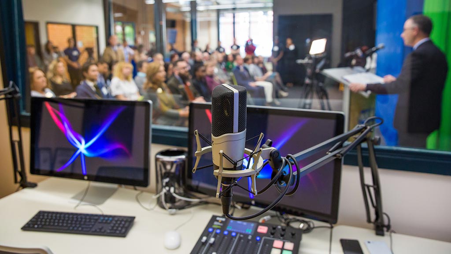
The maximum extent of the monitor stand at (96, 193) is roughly 22 cm.
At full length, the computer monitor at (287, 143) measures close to 60 cm.
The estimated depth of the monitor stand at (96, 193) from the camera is 239 cm.
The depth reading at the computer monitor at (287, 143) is 195 cm.
